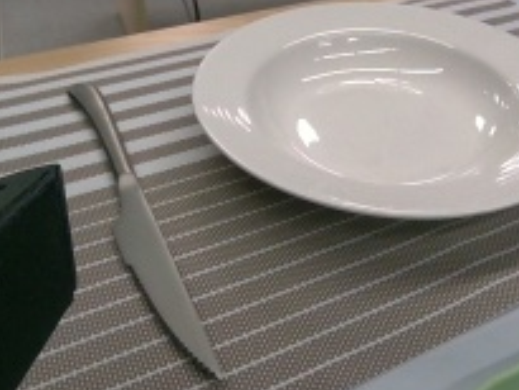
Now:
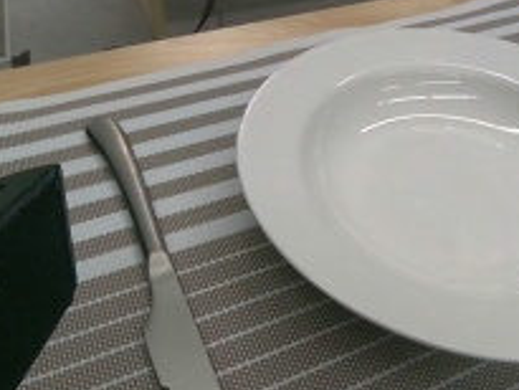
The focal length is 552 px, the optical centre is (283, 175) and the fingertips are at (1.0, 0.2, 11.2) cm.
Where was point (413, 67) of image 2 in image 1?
[345, 32]
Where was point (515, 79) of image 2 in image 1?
[432, 38]
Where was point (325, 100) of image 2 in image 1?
[269, 58]
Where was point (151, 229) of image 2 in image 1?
[122, 159]
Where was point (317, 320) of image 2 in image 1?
[264, 218]
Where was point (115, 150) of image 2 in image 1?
[93, 106]
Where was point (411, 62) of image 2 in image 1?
[343, 28]
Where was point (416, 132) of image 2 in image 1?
[349, 82]
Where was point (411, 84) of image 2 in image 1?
[342, 43]
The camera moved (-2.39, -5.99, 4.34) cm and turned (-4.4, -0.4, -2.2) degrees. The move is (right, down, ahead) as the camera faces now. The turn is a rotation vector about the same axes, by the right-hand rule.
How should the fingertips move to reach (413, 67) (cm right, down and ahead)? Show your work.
Match in image 1: (345, 32)
Lens distortion: small
Corrected for the turn = (345, 32) rotated by (4.4, 0.4, 2.2) degrees = (357, -12)
Parallax in y = -12 - 67 = -79 px
Pixels from centre = -12 - 175 = -187 px
Depth = (focal length * move down - pixels from centre * move ahead) / parallax = (552 * (-5.99) - (-187) * 4.34) / (-79) = (-3306.48 - (-811.58)) / (-79) = -2494.9 / (-79) = 31.6 cm
Right of the camera = (x - centre x) * depth / focal length = (413 - 283) * 31.6 / 552 = 7.4 cm
Down from the camera = (y - centre y) * depth / focal length = (67 - 175) * 31.6 / 552 = -6.2 cm
From the fingertips = (right, down, depth) - fingertips = (7.4, -6.2, 31.6) - (1.0, 0.2, 11.2) = (6.4, -6.4, 20.4) cm
Would the fingertips close on that exact spot? no
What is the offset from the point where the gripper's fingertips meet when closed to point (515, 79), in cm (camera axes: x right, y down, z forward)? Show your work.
Match in image 1: (432, 38)
Lens distortion: small
Corrected for the turn = (432, 38) rotated by (4.4, 0.4, 2.2) degrees = (446, -2)
Parallax in y = -2 - 79 = -81 px
Pixels from centre = -2 - 175 = -177 px
Depth = (focal length * move down - pixels from centre * move ahead) / parallax = (552 * (-5.99) - (-177) * 4.34) / (-81) = (-3306.48 - (-768.18)) / (-81) = -2538.3 / (-81) = 31.3 cm
Right of the camera = (x - centre x) * depth / focal length = (515 - 283) * 31.3 / 552 = 13.2 cm
Down from the camera = (y - centre y) * depth / focal length = (79 - 175) * 31.3 / 552 = -5.4 cm
From the fingertips = (right, down, depth) - fingertips = (13.2, -5.4, 31.3) - (1.0, 0.2, 11.2) = (12.2, -5.6, 20.1) cm
Would the fingertips close on that exact spot? no
